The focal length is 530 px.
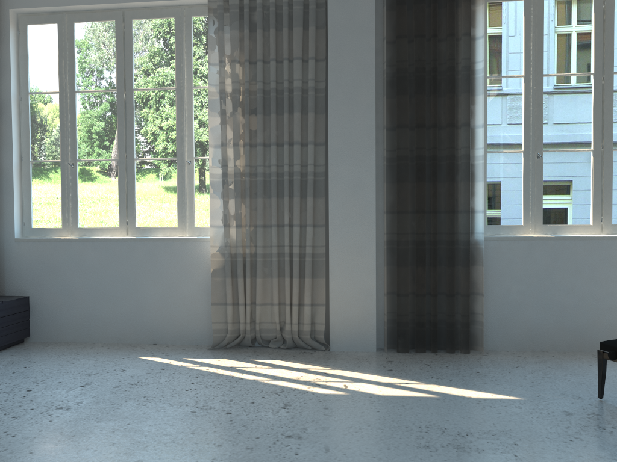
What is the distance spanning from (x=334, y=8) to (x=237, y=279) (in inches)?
90.7

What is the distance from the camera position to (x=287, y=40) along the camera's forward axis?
170 inches

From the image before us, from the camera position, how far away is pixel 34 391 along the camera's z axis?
10.9ft

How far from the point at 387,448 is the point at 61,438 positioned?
1574 millimetres

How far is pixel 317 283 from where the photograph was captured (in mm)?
4358

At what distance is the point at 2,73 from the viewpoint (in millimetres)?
4674

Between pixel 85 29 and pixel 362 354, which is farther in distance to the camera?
pixel 85 29

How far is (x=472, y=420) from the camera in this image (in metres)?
2.80

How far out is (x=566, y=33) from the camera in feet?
14.0

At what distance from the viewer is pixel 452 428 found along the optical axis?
2.69 meters

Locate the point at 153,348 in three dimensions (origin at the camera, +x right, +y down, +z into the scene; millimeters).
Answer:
(-1296, 922, 4463)

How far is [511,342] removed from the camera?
4284 mm

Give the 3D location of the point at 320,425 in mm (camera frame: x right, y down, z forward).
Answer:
(61, 966, 2753)

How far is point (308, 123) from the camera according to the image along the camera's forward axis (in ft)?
14.1

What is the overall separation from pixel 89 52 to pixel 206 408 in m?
3.38

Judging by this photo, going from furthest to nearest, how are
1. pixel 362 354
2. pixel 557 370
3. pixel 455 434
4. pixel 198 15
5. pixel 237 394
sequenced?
pixel 198 15 → pixel 362 354 → pixel 557 370 → pixel 237 394 → pixel 455 434

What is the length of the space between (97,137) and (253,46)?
1600 mm

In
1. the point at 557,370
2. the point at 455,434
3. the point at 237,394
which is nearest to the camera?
the point at 455,434

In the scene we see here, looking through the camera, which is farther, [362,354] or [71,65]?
[71,65]

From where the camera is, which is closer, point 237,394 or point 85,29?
point 237,394

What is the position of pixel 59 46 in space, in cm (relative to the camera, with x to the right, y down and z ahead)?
(-220, -169, 471)

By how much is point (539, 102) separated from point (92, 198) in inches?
152

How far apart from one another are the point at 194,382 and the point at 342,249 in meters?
1.54
